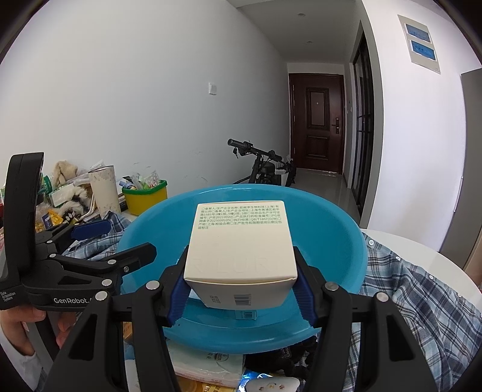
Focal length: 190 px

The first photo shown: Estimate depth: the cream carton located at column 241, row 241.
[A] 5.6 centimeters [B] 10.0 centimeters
[B]
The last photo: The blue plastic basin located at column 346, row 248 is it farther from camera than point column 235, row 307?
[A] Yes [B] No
[A]
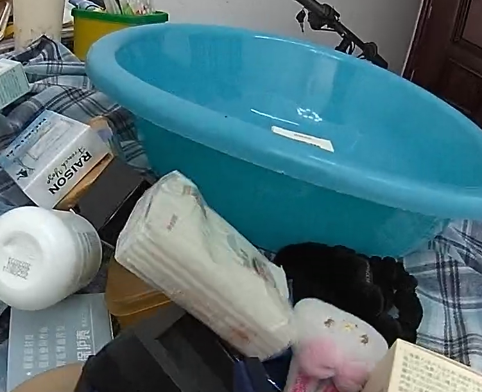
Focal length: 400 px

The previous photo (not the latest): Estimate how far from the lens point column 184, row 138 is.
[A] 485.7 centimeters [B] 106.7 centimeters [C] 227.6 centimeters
[B]
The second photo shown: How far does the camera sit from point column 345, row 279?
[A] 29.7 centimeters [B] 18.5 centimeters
[B]
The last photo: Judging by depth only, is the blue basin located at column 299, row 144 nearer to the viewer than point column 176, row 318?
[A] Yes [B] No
[B]
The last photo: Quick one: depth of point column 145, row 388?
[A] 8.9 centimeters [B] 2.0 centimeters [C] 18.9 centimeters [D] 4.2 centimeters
[A]
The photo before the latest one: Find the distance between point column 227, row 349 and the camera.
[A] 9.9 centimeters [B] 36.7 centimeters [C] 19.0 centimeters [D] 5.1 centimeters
[A]
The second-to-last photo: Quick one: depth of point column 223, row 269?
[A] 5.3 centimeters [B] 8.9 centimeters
[B]
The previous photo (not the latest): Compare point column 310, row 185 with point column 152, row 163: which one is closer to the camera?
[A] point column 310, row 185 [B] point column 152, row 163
[B]
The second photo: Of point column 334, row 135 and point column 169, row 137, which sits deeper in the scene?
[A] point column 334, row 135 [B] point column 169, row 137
[A]
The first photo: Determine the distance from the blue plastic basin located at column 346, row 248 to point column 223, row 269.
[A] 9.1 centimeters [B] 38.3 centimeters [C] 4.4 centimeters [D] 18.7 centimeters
[D]
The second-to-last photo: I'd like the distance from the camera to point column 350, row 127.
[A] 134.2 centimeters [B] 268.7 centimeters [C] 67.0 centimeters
[B]
